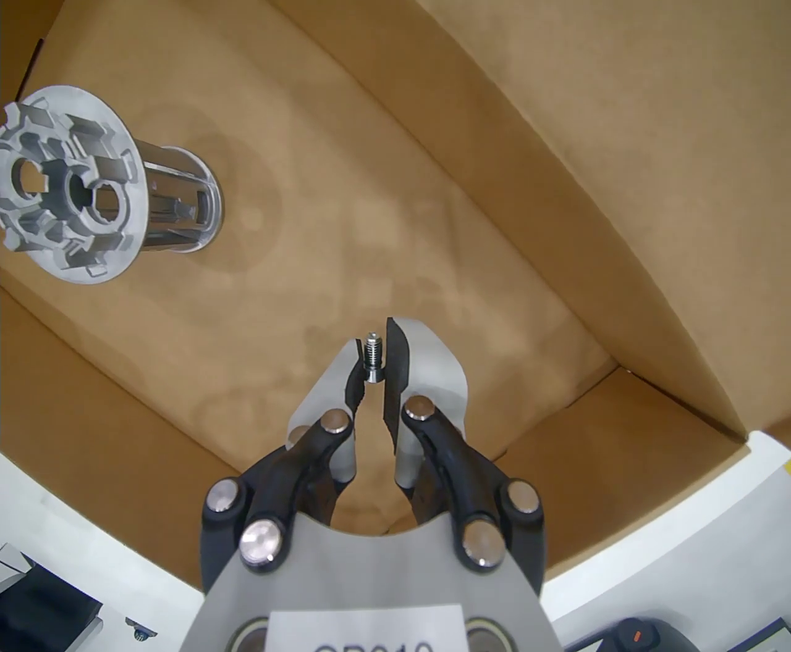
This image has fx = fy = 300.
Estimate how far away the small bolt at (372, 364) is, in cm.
11.8
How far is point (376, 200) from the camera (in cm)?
12.7
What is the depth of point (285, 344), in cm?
15.2
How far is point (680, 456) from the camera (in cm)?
10.1
